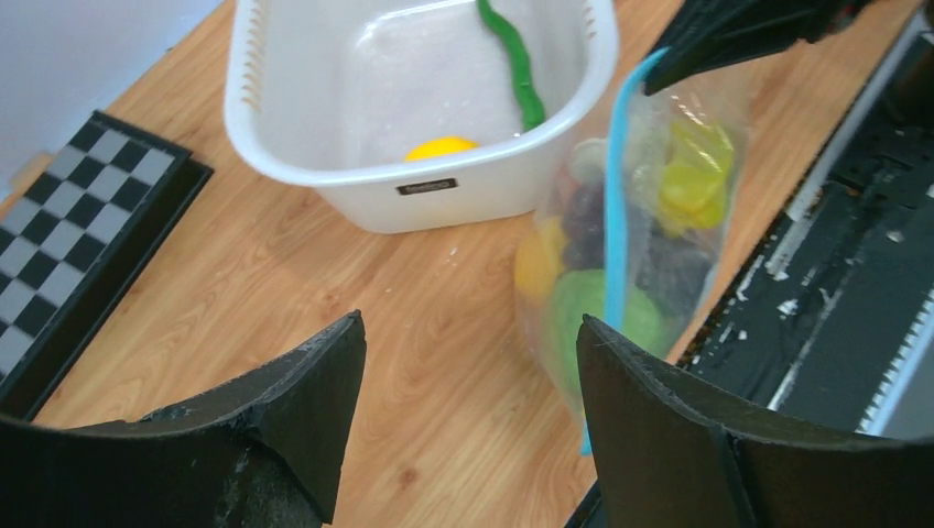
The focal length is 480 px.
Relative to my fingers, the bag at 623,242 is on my right.
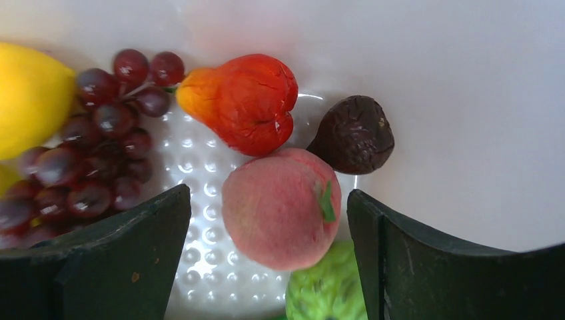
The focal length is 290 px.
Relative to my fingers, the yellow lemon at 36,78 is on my left.
